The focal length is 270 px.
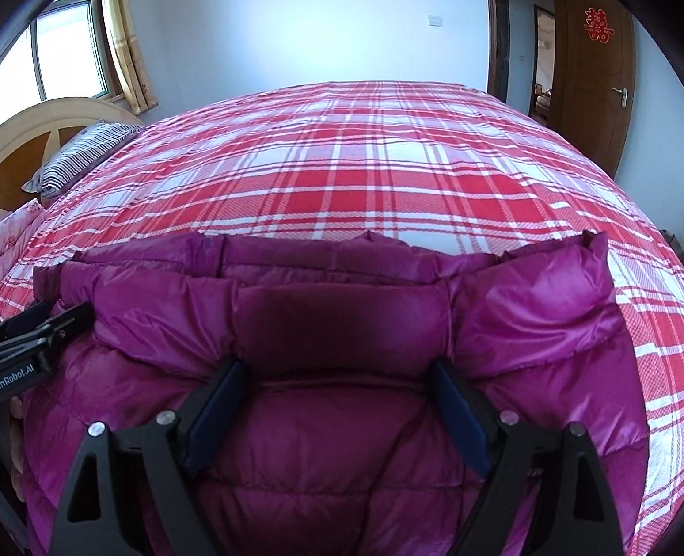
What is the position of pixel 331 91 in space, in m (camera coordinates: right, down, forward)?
(-0.027, -0.569, 0.685)

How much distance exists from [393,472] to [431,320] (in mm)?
63

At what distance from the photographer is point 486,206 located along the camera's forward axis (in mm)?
207

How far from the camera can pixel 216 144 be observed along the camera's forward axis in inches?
16.05

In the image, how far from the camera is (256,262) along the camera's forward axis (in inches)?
5.11

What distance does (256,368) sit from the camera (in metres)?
0.107

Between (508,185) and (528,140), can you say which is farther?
(528,140)

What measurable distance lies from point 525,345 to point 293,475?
11.5 centimetres

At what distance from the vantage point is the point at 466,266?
0.126 m

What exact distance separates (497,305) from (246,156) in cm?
34.3

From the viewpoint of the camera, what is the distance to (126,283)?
122mm

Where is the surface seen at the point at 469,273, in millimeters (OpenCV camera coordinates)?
(62, -3, 122)

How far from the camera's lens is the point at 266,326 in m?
0.106

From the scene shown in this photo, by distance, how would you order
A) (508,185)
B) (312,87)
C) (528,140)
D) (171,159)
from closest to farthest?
(508,185) → (528,140) → (171,159) → (312,87)

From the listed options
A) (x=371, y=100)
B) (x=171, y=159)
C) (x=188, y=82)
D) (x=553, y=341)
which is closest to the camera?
(x=553, y=341)

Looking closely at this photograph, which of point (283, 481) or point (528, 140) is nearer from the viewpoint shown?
point (283, 481)

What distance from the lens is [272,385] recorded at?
0.106 metres

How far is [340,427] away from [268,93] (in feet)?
3.746

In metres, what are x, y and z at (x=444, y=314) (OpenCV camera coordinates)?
(0.044, 0.015, 0.110)

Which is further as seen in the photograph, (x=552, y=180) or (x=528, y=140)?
(x=528, y=140)

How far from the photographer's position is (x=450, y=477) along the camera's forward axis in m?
0.076

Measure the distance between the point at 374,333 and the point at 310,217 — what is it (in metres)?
0.131

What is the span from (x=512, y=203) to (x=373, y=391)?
0.215 metres
